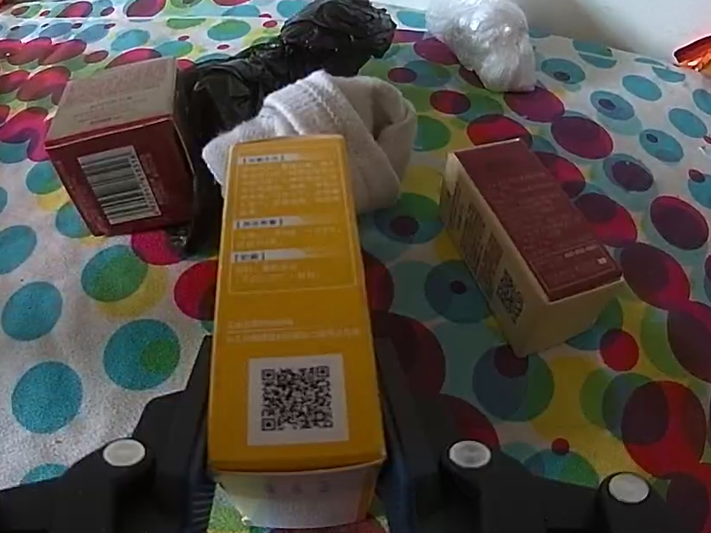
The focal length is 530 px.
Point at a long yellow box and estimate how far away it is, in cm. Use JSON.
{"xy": [290, 296], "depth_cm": 10.3}
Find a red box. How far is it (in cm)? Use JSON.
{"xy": [120, 156], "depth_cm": 16.2}
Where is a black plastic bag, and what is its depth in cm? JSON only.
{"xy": [304, 44], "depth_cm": 19.9}
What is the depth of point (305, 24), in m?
0.204
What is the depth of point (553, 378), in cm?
13.6
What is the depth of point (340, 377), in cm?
9.0
